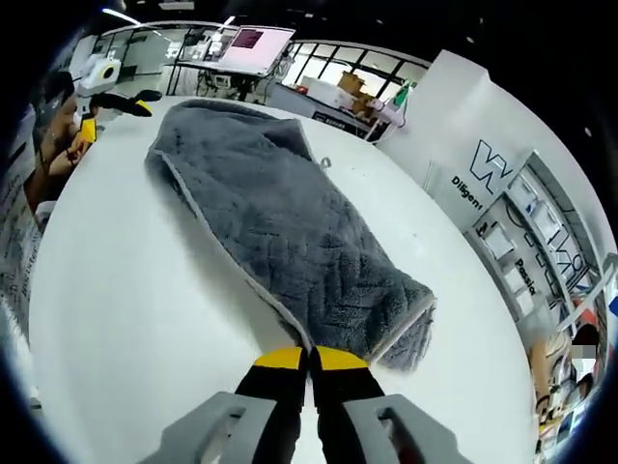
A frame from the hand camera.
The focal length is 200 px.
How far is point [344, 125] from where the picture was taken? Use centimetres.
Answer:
About 225.0 cm
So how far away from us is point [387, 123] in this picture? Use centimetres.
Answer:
About 222.1 cm
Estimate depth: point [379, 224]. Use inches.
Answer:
About 14.1 in
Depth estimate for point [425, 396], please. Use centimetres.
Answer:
About 16.1 cm
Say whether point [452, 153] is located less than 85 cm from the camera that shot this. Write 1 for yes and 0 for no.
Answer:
0
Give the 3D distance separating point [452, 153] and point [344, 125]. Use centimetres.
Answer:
About 152.3 cm
